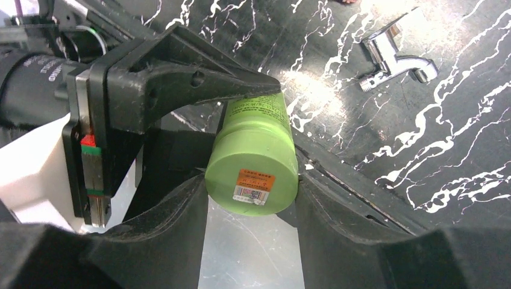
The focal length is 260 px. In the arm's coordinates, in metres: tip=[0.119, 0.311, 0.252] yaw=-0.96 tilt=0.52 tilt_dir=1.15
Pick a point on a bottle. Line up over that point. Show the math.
Bottle: pixel (252, 165)
Going straight down, the gripper lands at: (252, 180)
Gap right in the image ≈ 0.003 m
Gap up in the image ≈ 0.015 m
Image right, in the arm's axes = (cos(yaw), sin(yaw)) = (cos(-0.96), sin(-0.96)) = (0.574, -0.819)
Image up, in the arm's axes = (-sin(yaw), cos(yaw)) = (0.819, 0.574)
Move = gap right × image right + gap up × image up = 0.003 × (0.574, -0.819) + 0.015 × (0.819, 0.574) = (0.014, 0.006) m
New position = tip + move = (0.119, 0.311) + (0.014, 0.006) = (0.133, 0.317) m
Length of the move = √(0.014² + 0.006²) = 0.015 m
Lined up already (within 0.02 m)? 0.015 < 0.02, so yes
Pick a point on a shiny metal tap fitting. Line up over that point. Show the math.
Shiny metal tap fitting: pixel (393, 64)
Going straight down, the gripper lands at: (252, 180)
Gap right in the image ≈ 0.105 m
Gap up in the image ≈ 0.042 m
Image right, in the arm's axes = (cos(yaw), sin(yaw)) = (cos(-0.96), sin(-0.96)) = (0.574, -0.819)
Image up, in the arm's axes = (-sin(yaw), cos(yaw)) = (0.819, 0.574)
Move = gap right × image right + gap up × image up = 0.105 × (0.574, -0.819) + 0.042 × (0.819, 0.574) = (0.095, -0.062) m
New position = tip + move = (0.119, 0.311) + (0.095, -0.062) = (0.214, 0.249) m
Length of the move = √(0.095² + (-0.062)²) = 0.113 m
Lined up already (within 0.02 m)? 0.113 ≥ 0.02, so no
